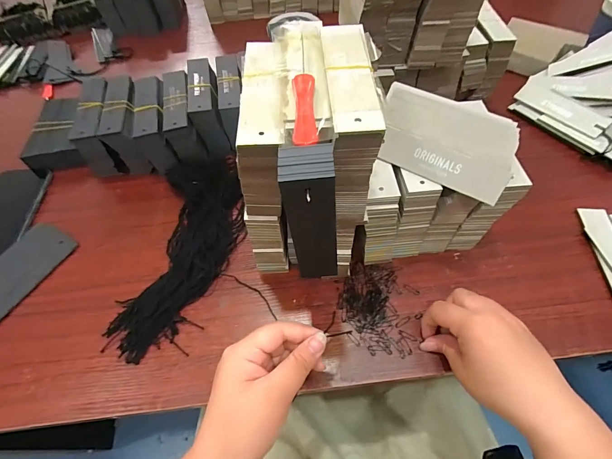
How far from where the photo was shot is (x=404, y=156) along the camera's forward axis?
1.063 feet

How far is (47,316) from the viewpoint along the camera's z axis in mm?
377

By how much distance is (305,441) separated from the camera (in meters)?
0.41

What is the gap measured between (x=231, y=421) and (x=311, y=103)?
0.22m

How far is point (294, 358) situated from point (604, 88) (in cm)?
55.4

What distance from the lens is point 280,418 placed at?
23.5 centimetres

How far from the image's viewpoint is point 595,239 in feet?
1.27

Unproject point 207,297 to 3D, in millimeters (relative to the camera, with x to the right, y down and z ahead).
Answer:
(-110, 75, 376)

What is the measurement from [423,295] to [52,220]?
470mm

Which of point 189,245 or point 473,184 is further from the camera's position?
point 189,245

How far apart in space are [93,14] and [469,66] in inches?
29.11

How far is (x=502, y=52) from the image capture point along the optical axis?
18.04 inches

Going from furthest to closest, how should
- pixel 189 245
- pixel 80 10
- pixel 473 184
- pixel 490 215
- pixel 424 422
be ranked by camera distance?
pixel 80 10, pixel 424 422, pixel 189 245, pixel 490 215, pixel 473 184

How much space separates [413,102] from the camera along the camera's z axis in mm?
345

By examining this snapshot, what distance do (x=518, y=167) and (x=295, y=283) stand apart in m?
0.25

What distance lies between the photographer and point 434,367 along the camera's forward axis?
331mm

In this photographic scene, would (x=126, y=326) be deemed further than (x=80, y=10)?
No

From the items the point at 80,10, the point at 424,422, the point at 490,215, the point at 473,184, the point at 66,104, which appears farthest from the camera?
the point at 80,10

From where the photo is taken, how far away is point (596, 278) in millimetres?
371

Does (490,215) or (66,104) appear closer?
(490,215)

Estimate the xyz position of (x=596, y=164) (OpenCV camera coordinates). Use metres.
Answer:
(0.395, -0.088, 0.458)

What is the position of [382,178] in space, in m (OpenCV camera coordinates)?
(0.073, -0.049, 0.324)

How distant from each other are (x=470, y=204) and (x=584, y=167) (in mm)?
258
